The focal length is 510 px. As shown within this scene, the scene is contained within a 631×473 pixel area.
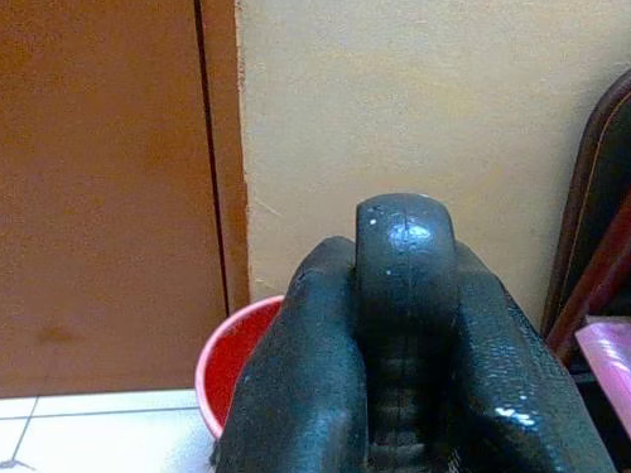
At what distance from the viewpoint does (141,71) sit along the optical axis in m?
0.57

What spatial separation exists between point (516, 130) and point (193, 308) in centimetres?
54.1

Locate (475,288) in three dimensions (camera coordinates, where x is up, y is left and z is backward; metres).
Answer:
(-0.007, -0.023, -0.071)

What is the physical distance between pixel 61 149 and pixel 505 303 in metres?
0.66

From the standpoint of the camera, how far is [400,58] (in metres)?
0.57

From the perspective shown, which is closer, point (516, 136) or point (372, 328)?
point (372, 328)

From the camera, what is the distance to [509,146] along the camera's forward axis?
646 millimetres

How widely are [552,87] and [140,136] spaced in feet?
1.64

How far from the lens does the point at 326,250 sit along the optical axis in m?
0.08

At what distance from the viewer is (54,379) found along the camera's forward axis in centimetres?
89.8

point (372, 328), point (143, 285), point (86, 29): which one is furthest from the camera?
point (143, 285)

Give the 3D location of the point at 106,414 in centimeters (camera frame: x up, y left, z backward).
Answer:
(-30.4, 35.5, -90.1)

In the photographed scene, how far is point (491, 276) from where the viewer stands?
0.07 metres

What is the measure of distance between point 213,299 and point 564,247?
0.52 m

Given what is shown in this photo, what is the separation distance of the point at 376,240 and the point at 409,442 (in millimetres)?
30

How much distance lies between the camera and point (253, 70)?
1.898ft

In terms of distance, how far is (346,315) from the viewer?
0.218 ft

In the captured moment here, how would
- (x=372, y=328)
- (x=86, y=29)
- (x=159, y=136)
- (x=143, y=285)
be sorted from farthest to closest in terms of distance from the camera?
(x=143, y=285) → (x=159, y=136) → (x=86, y=29) → (x=372, y=328)

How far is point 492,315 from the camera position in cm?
6.6

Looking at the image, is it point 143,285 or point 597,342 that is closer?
point 597,342

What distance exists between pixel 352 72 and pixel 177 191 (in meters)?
0.28

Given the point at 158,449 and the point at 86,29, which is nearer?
the point at 86,29

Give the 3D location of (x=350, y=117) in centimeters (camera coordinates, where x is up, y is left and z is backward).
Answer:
(14.3, -4.3, -61.5)
